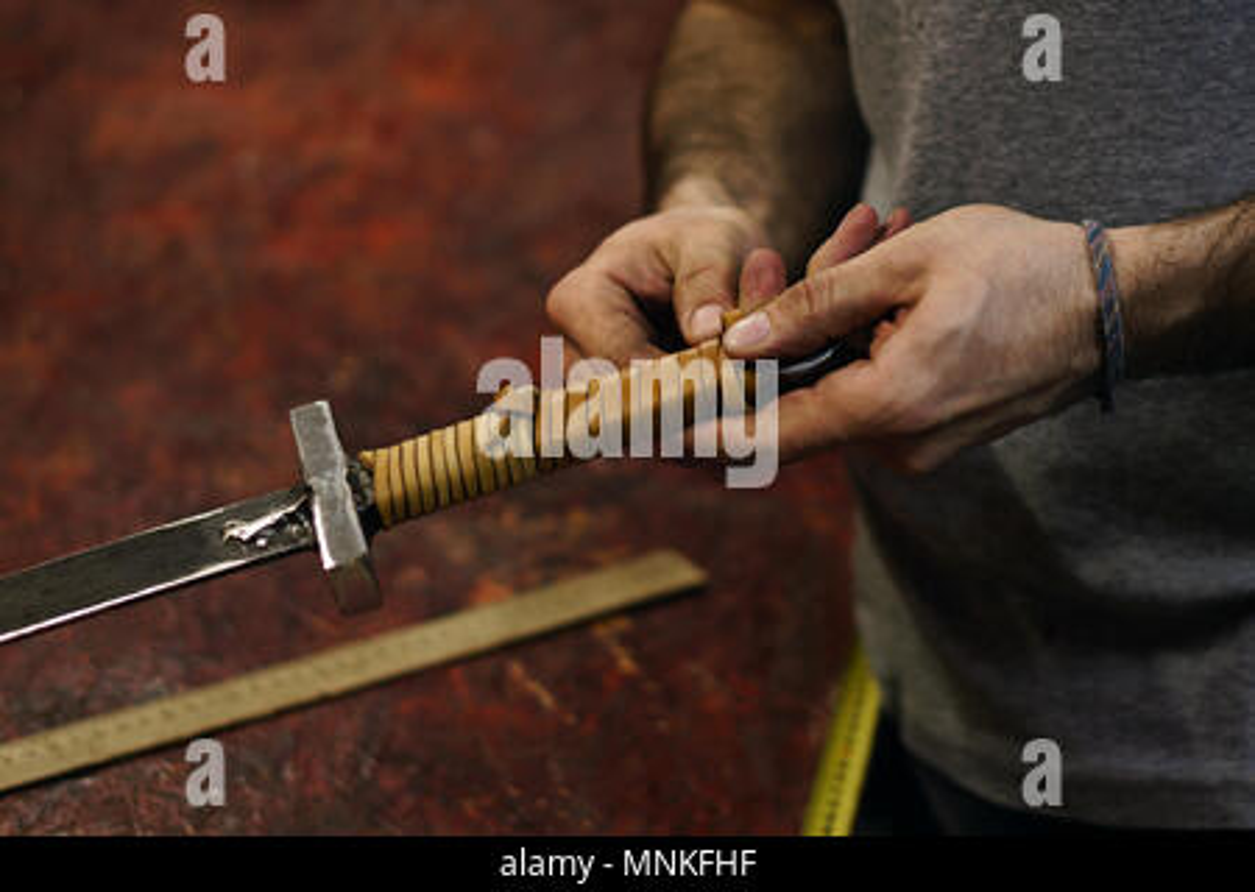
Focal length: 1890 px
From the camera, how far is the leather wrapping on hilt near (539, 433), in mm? 662
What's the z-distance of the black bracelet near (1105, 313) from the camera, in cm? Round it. 66
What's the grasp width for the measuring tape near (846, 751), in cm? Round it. 2
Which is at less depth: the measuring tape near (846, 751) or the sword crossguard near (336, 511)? sword crossguard
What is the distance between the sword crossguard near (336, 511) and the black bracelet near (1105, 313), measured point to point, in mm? 276
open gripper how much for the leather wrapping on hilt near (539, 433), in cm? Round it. 3
